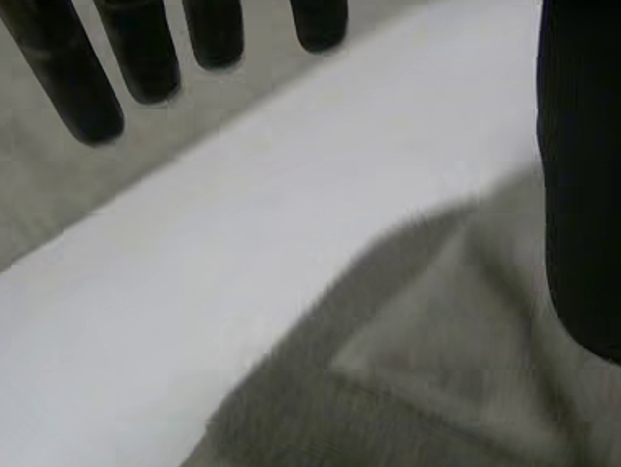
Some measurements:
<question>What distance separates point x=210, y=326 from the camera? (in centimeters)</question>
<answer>About 37.7 centimeters from the camera.</answer>
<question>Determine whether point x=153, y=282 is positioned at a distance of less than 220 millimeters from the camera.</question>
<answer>nope</answer>
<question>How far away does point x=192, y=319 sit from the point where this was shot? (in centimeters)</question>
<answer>Roughly 39.5 centimeters.</answer>
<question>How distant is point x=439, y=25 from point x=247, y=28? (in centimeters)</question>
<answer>roughly 24.5 centimeters</answer>
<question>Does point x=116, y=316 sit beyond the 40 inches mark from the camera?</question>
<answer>nope</answer>
